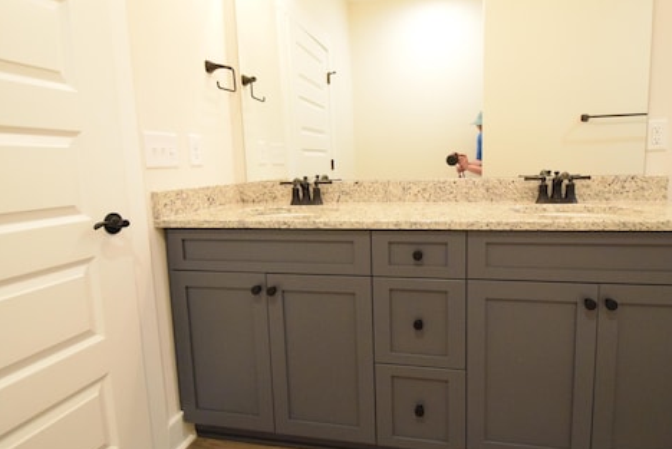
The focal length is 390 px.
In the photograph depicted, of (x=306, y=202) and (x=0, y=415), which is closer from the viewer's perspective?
(x=0, y=415)

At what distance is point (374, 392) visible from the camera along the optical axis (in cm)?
139

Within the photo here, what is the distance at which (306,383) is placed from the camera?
145 centimetres

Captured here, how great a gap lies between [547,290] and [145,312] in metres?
1.35

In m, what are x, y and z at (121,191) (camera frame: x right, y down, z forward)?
(-0.68, -0.11, 1.26)

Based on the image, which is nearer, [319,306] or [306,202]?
[319,306]

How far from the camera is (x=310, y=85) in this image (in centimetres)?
191

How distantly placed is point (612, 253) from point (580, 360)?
354 mm

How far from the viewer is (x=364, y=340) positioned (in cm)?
137

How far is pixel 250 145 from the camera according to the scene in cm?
194

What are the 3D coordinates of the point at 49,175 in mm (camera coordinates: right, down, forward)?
(-751, -130, 1052)

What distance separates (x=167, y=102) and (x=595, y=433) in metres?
1.86

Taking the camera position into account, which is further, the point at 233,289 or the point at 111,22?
the point at 233,289

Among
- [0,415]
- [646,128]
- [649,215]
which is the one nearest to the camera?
[0,415]

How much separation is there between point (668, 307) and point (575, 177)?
0.61m

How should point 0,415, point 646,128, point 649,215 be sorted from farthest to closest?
point 646,128 > point 649,215 > point 0,415

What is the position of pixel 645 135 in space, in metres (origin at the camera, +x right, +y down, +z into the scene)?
(1.27, -0.36, 1.51)

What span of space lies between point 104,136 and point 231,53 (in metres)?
0.90

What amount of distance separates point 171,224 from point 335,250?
608 millimetres

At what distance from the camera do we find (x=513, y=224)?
3.83ft

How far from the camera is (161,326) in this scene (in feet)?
4.91

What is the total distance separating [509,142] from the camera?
1.66 meters

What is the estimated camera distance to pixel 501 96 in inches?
64.8
